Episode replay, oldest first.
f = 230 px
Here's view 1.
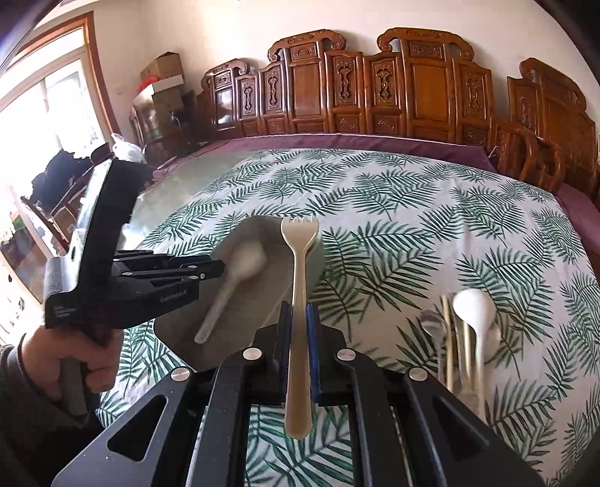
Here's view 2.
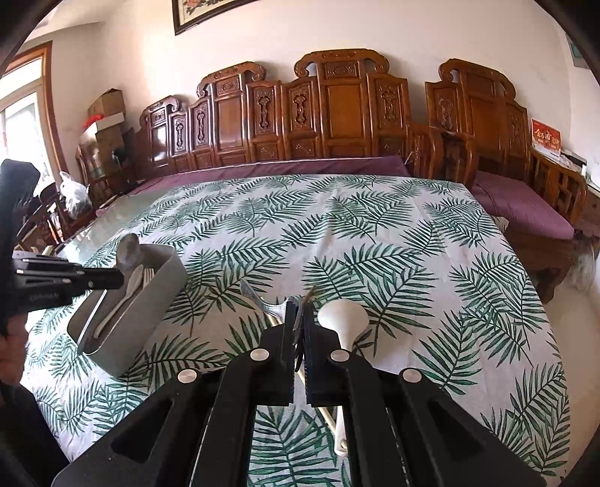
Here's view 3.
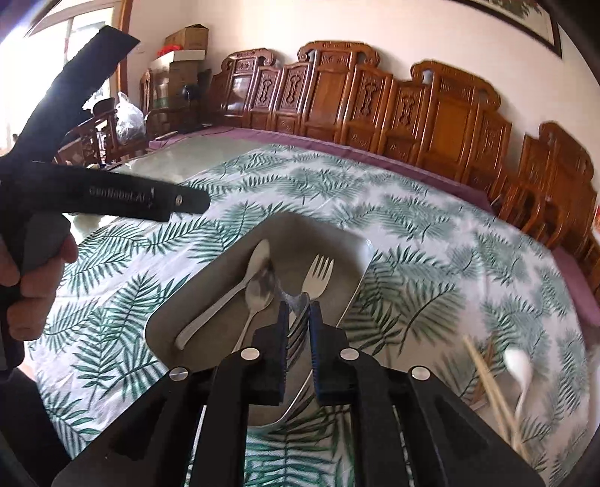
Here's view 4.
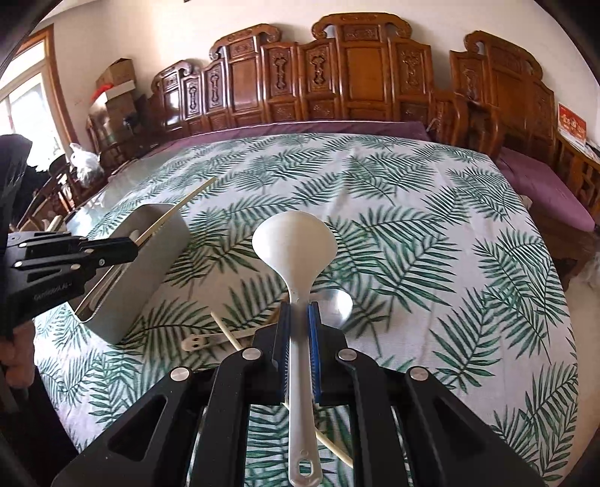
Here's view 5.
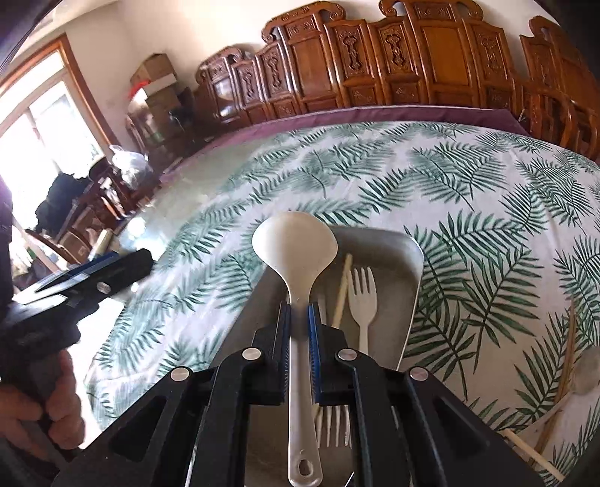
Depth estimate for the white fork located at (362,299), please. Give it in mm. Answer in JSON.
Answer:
{"answer_mm": 191}
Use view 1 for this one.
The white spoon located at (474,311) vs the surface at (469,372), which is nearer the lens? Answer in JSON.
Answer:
{"answer": "surface at (469,372)"}
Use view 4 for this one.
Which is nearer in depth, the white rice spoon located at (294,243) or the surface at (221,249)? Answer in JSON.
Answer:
{"answer": "white rice spoon located at (294,243)"}
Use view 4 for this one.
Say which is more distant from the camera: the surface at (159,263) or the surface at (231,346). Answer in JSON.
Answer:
{"answer": "surface at (159,263)"}
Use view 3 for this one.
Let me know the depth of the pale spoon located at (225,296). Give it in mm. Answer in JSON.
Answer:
{"answer_mm": 220}
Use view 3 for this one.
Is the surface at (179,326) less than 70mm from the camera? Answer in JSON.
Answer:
{"answer": false}
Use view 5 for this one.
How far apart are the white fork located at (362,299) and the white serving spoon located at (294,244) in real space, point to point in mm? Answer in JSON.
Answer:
{"answer_mm": 94}
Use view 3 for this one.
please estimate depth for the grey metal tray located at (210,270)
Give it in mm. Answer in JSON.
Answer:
{"answer_mm": 194}
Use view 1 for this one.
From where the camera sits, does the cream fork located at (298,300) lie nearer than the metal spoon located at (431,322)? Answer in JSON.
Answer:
{"answer": true}
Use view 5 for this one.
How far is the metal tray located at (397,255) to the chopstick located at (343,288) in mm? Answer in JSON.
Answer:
{"answer_mm": 54}
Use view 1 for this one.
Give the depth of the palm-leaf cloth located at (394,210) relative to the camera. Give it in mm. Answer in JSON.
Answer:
{"answer_mm": 362}
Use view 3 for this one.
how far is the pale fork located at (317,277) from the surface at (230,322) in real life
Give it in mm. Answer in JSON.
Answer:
{"answer_mm": 106}
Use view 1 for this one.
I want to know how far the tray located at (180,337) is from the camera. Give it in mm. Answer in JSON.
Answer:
{"answer_mm": 236}
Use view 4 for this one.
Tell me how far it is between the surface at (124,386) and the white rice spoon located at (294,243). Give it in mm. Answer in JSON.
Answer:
{"answer_mm": 239}
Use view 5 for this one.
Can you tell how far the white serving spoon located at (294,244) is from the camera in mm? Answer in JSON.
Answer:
{"answer_mm": 133}
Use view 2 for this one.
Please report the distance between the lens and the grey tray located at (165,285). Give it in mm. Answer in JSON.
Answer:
{"answer_mm": 278}
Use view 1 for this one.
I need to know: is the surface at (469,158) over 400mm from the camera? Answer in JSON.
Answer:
{"answer": true}
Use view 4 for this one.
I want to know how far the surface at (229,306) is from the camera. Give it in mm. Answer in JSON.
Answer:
{"answer_mm": 225}
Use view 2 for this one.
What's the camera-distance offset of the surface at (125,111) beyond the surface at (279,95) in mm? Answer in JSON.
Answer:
{"answer_mm": 295}
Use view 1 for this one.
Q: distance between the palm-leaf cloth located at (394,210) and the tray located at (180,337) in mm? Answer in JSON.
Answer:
{"answer_mm": 370}
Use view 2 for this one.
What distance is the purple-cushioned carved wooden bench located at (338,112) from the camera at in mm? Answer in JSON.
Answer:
{"answer_mm": 1054}
